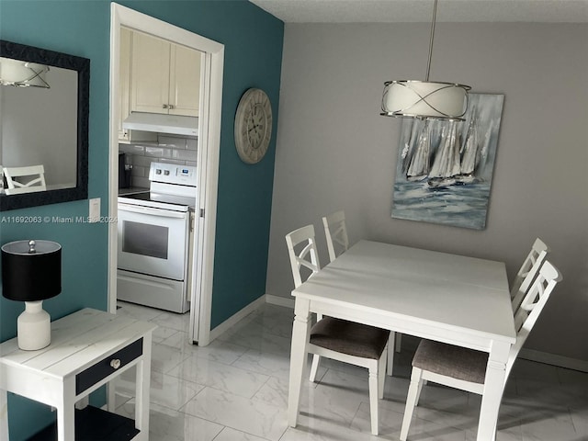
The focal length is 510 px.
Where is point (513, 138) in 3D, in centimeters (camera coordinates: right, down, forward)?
(150, -56, 348)

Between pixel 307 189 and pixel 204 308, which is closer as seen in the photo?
pixel 204 308

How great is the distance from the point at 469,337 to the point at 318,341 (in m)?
0.77

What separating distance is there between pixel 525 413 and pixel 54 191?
108 inches

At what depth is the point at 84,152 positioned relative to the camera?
2.17 meters

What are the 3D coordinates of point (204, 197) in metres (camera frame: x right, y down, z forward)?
(-0.57, -0.14, 3.25)

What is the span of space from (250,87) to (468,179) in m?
1.66

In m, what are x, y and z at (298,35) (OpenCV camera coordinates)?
(0.03, -1.43, 3.91)

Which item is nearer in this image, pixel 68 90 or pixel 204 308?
pixel 68 90

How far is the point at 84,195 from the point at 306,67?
7.47 ft

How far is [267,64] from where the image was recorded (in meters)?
3.76

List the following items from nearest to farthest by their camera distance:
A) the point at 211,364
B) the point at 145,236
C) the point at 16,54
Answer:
the point at 16,54, the point at 211,364, the point at 145,236

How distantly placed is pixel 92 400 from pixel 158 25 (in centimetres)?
186

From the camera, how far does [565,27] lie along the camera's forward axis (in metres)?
3.27

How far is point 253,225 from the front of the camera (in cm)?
395

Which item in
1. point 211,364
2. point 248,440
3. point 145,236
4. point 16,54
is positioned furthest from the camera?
point 145,236

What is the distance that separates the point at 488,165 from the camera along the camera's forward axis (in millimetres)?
3525

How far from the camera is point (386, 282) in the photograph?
107 inches

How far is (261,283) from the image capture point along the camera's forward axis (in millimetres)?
4250

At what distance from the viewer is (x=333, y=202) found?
402 cm

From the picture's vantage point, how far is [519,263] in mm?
3576

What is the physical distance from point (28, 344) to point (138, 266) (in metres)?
2.12

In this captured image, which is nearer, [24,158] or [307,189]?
[24,158]
